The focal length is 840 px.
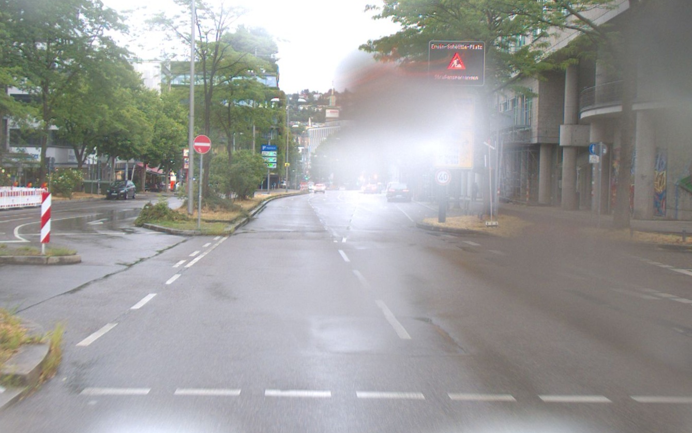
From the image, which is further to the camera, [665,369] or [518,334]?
[518,334]

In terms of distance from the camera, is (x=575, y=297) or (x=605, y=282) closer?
(x=575, y=297)

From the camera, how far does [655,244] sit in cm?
2336

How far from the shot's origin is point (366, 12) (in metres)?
38.4

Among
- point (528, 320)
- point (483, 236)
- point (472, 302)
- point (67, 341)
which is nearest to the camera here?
point (67, 341)

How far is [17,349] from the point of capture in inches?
273

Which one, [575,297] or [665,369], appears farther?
[575,297]

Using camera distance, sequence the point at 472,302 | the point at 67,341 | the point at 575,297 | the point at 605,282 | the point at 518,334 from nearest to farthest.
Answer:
the point at 67,341 → the point at 518,334 → the point at 472,302 → the point at 575,297 → the point at 605,282

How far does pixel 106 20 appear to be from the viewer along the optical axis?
5949cm

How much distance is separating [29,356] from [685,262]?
616 inches

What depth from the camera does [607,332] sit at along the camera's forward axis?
9391 millimetres

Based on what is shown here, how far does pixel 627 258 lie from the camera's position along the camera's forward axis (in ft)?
65.0

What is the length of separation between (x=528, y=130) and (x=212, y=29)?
30499 mm

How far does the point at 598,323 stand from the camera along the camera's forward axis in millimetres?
10121

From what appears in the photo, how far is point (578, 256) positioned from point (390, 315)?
10934 mm

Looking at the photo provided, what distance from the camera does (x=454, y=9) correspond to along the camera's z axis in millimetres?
34390

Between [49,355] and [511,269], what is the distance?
11347mm

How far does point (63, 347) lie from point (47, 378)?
1.31ft

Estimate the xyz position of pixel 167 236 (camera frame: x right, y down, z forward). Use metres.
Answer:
(-5.46, 0.58, 25.40)

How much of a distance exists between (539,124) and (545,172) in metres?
3.17

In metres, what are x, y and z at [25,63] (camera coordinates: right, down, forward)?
(-19.72, -8.94, 50.34)

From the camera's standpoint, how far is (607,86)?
42990mm

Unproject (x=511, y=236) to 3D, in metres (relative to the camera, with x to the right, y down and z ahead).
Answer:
(5.14, 0.59, 26.24)
